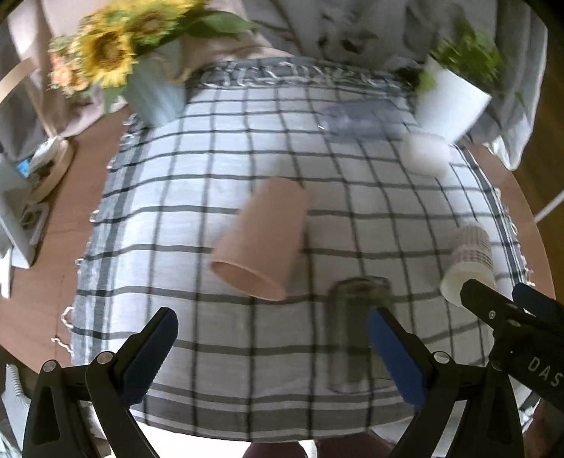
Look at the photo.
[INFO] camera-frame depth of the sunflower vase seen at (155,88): 292 mm
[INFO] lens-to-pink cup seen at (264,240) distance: 189 mm
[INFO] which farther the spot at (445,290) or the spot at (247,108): the spot at (247,108)
